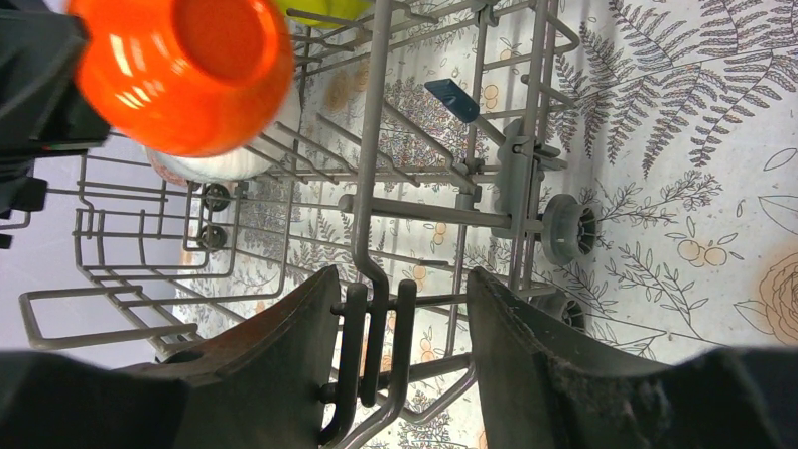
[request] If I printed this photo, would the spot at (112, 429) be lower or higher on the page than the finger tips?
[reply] lower
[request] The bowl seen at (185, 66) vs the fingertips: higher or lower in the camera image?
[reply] higher
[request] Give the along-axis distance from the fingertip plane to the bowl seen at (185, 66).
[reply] 93 millimeters
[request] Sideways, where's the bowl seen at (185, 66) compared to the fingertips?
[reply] left: 96 millimeters
